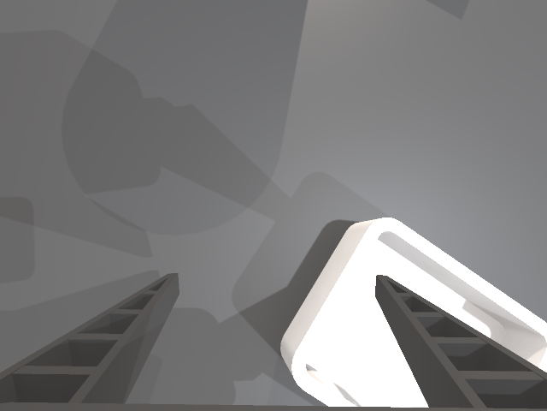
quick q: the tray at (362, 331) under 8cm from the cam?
no
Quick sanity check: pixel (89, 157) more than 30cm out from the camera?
no
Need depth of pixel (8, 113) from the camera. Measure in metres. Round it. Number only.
0.14
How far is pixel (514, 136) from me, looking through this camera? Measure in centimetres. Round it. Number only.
18
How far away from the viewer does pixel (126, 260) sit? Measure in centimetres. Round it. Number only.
14
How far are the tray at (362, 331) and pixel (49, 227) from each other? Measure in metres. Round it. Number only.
0.14
